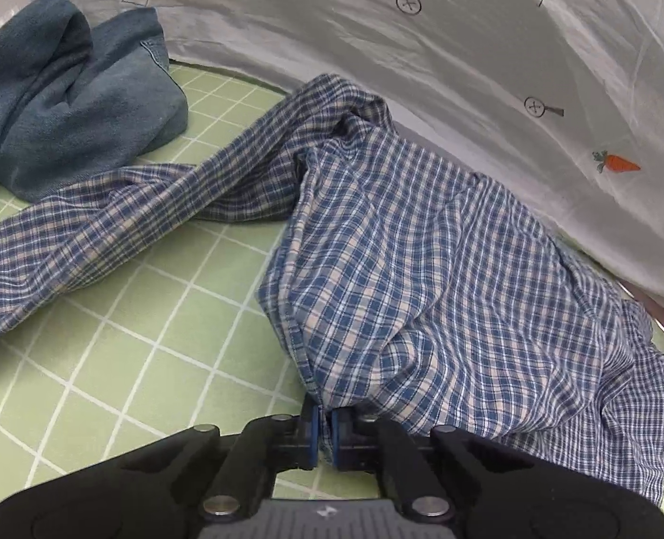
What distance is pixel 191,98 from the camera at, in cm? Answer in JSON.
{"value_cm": 34.2}

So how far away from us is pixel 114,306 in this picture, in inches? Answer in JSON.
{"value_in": 7.5}

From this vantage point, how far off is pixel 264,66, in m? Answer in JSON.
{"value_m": 0.386}

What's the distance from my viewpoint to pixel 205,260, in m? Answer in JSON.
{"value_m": 0.229}

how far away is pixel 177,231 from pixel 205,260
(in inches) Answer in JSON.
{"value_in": 1.3}

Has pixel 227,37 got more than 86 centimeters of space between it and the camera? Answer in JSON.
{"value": false}

